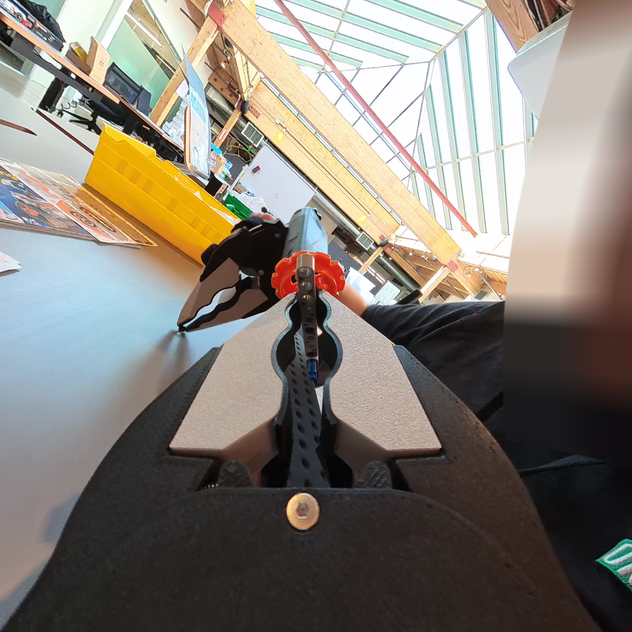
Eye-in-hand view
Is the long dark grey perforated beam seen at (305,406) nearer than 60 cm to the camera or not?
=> yes
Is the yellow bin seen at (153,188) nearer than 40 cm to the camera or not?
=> no
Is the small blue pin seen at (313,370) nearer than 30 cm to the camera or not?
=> yes
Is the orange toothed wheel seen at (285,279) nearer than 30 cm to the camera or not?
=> yes
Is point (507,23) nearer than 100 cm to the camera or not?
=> no
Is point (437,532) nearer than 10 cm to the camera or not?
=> yes
